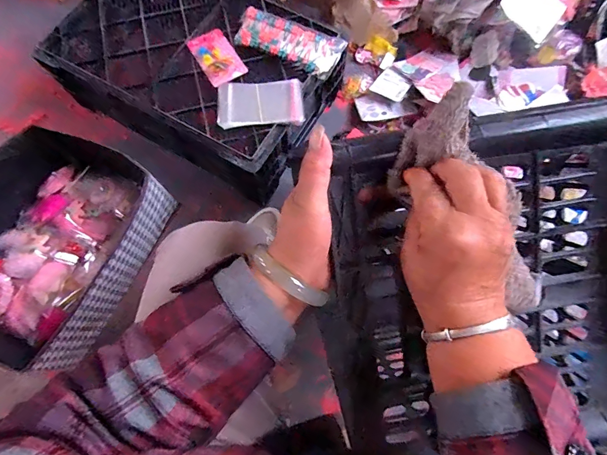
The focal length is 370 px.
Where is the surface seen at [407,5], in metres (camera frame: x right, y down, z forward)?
(0.283, -0.600, 1.004)

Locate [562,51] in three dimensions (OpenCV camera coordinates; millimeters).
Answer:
(618, -418, 886)

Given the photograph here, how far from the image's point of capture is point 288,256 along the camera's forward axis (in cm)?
28.4

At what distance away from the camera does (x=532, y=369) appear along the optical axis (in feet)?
0.793

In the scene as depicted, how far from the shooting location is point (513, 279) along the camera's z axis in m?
0.312

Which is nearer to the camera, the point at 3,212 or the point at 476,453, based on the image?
the point at 476,453

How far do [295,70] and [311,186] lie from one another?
1.941ft

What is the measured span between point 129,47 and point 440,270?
89.3 centimetres

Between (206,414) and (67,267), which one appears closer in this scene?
(206,414)

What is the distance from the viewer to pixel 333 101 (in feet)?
3.173

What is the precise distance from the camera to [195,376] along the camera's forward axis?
27.5 cm

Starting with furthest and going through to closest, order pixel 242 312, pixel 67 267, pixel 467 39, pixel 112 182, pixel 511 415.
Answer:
pixel 467 39
pixel 112 182
pixel 67 267
pixel 242 312
pixel 511 415

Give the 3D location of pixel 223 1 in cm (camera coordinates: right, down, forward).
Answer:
(-18.3, -51.8, 84.7)

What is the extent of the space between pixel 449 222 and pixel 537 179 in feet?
0.428

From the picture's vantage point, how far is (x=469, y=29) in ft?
3.018

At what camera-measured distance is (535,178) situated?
0.312 m

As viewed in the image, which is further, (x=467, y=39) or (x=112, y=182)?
(x=467, y=39)

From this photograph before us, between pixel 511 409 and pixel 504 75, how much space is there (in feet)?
3.027

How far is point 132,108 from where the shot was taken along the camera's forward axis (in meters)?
0.908

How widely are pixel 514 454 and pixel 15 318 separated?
88.9cm

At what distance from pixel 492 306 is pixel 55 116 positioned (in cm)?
123.7

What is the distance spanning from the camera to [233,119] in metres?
0.736

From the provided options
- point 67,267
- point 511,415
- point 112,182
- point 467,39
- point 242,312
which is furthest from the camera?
point 467,39
